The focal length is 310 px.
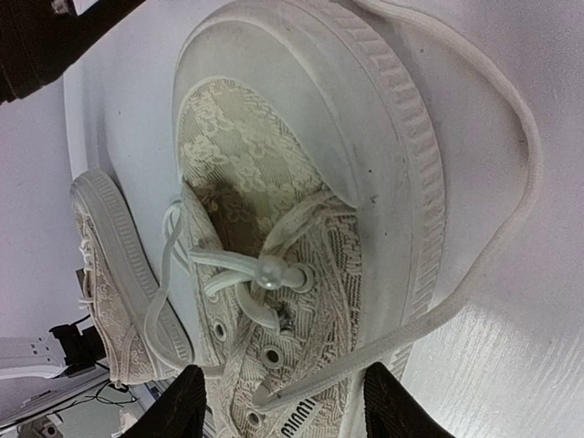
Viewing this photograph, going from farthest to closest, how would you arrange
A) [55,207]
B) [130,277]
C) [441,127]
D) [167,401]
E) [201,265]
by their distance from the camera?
[55,207] > [130,277] > [201,265] > [441,127] > [167,401]

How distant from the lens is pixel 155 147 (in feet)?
0.753

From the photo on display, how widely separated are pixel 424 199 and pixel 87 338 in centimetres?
56.7

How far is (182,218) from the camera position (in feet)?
0.408

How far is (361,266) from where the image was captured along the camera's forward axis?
0.080 meters

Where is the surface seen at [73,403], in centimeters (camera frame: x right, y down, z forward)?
(-55.8, 48.5, 59.9)

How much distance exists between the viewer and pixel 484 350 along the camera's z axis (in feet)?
0.327

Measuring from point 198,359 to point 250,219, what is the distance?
0.765 ft

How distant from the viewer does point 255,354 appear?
10.1 centimetres

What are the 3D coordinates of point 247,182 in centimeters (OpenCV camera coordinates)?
(-1.4, -1.4, 11.4)

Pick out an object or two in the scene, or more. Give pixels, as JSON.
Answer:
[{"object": "lace", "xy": [474, 275]}]

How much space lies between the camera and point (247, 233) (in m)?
0.124

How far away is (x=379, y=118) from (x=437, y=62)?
0.132ft

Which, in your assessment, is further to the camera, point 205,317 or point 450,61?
point 205,317

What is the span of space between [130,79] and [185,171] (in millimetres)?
190

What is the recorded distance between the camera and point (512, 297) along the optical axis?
3.50 inches

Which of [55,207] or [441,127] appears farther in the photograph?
[55,207]

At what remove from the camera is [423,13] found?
0.083 metres
